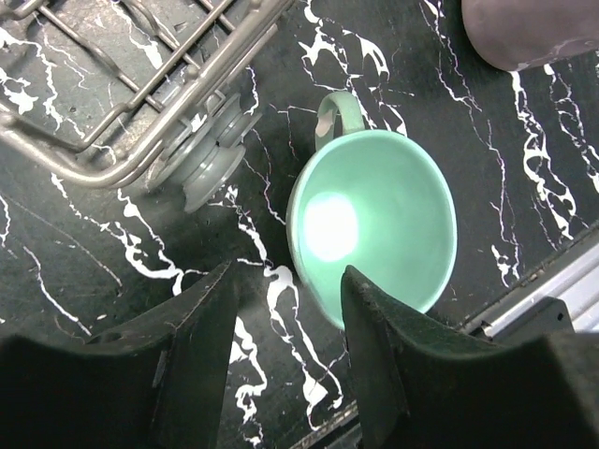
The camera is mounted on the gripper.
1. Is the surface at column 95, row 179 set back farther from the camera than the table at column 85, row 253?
no
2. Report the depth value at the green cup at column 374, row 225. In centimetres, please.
Depth: 21.2 centimetres.
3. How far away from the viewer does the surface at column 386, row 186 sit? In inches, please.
It's 7.6 inches away.
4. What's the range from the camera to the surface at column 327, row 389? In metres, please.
I'd say 0.235 metres.
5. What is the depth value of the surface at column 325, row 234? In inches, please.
Roughly 8.6 inches.
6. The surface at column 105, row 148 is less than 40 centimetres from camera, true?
yes
